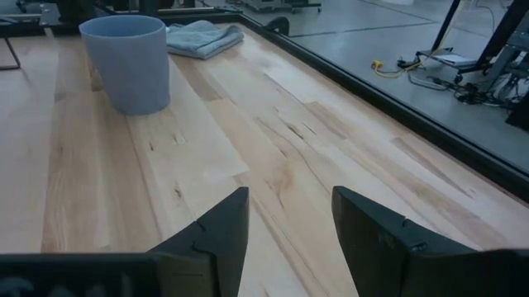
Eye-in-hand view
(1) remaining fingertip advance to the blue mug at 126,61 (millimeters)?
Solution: 204 mm
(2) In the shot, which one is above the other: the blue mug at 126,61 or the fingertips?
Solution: The blue mug at 126,61
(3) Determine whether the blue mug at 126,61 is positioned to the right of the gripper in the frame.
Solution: No
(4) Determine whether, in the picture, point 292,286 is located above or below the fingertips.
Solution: Below
